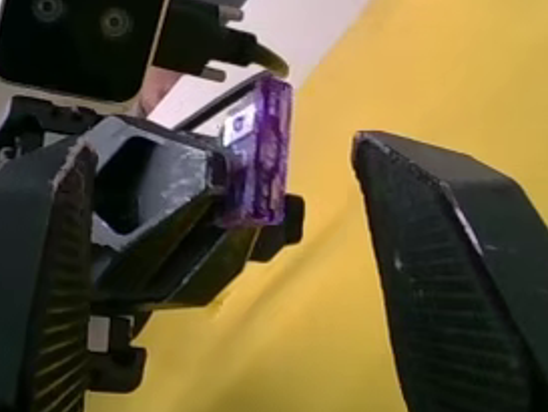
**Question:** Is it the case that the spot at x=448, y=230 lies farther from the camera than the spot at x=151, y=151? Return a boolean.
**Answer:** false

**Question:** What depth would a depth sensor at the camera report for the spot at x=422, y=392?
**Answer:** Close to 3.5 inches.

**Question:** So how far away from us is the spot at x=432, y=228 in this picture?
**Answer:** The camera is 3.2 inches from the spot at x=432, y=228.

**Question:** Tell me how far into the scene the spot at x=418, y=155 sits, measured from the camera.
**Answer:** About 3.5 inches from the camera.

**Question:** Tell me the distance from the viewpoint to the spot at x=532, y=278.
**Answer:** About 2.8 inches from the camera.

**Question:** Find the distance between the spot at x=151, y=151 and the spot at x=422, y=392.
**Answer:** I get 3.1 inches.

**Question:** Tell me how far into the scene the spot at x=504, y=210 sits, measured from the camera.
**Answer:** Looks like 3.0 inches.

